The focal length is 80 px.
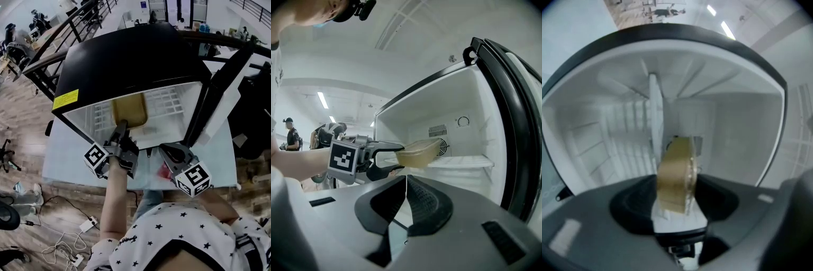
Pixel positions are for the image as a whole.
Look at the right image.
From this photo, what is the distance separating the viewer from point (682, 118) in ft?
0.826

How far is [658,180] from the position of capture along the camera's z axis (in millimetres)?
86

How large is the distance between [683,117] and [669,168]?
0.189 meters

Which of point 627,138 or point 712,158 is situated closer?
point 627,138

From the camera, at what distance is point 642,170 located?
0.970ft

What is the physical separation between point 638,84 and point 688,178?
0.453 ft

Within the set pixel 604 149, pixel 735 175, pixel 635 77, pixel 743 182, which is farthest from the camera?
pixel 604 149

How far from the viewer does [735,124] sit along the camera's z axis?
0.170 metres

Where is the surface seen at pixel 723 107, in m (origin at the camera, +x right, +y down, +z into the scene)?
(0.128, -0.077, 0.200)

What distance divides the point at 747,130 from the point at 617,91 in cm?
26.1

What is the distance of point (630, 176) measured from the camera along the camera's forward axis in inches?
11.75

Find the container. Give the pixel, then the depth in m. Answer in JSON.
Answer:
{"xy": [676, 174], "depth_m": 0.085}

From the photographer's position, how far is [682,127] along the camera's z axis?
0.855ft

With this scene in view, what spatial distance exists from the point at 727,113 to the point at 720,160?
0.501 ft

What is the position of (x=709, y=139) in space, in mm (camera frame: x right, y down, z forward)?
(119, 15, 287)

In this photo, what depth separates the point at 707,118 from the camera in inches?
10.24

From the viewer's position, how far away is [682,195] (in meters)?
0.080

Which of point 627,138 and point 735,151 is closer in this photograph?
point 735,151
